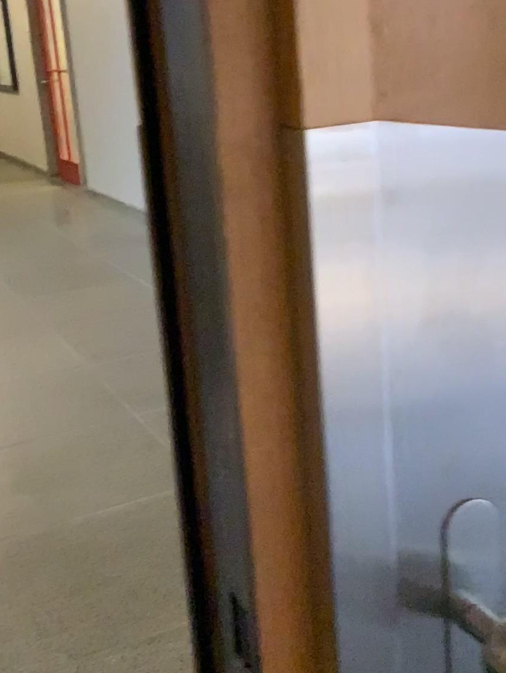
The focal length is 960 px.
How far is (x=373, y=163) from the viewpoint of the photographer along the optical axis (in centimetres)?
54

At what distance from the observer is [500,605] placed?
2.14 feet

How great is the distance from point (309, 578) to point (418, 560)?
8 cm

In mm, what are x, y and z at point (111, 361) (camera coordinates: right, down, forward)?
(-625, 110, 4312)

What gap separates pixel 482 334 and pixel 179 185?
0.70 feet

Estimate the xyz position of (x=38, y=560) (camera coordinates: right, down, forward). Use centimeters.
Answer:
(-59, 61, 272)

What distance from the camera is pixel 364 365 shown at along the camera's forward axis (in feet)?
1.87

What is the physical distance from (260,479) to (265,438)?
26mm

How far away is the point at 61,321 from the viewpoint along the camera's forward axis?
4869 millimetres

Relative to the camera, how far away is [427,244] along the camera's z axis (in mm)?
571

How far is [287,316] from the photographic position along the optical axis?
1.72 feet

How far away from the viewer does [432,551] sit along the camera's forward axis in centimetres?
63

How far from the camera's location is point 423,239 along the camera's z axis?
57 centimetres

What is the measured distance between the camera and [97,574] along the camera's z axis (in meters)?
2.63

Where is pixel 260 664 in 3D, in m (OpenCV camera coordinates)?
(0.01, 0.20, 0.61)

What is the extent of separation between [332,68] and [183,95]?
0.27 feet
